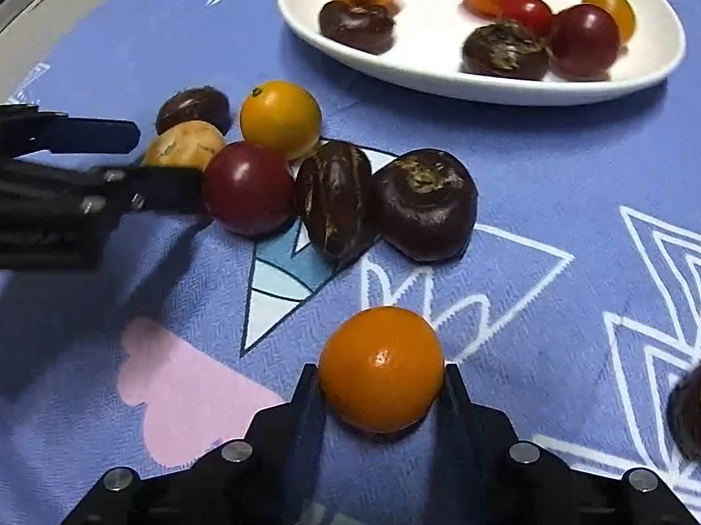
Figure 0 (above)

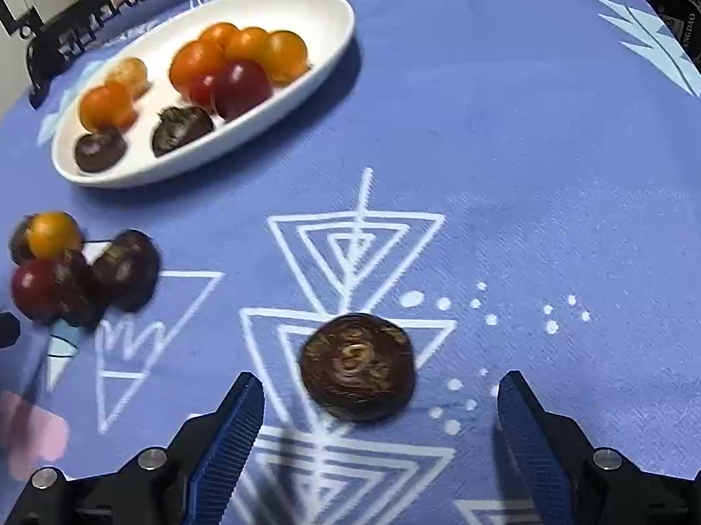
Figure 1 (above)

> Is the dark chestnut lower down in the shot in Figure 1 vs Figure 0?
Yes.
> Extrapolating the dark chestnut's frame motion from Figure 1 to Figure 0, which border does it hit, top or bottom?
Top.
